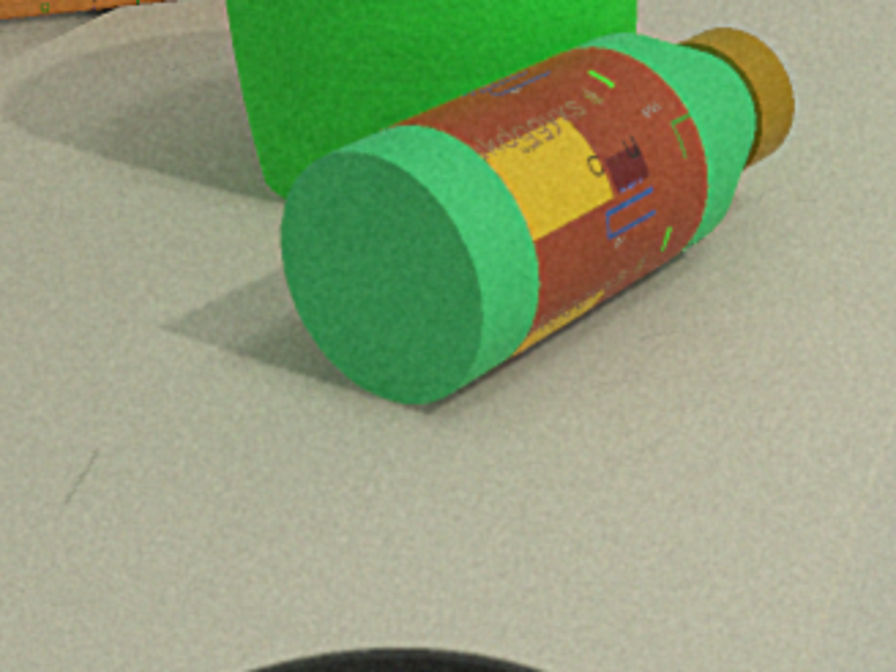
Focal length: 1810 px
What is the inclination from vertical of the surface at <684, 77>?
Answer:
Around 51°
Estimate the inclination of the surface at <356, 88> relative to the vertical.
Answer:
Around 4°
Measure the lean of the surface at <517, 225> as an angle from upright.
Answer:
Around 25°
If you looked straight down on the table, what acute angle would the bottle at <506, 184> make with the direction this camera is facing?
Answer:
Around 41°
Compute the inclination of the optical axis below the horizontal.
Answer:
Around 25°
